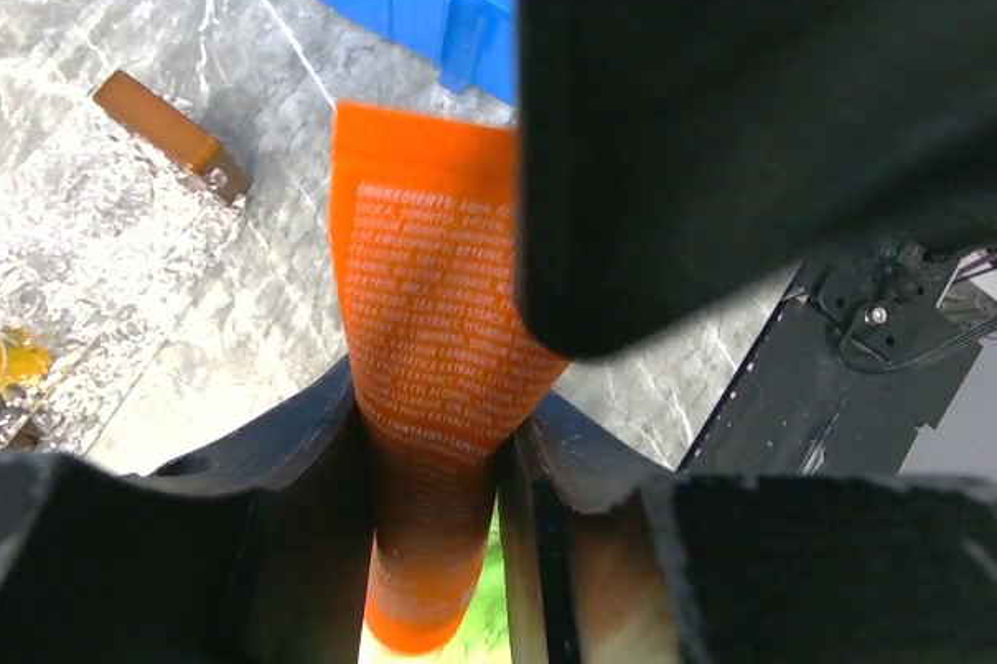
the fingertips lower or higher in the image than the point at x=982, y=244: lower
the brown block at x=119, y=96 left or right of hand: left
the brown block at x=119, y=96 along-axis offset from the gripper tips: 6 inches
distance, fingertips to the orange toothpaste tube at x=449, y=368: 2 inches
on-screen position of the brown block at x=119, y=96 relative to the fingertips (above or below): above
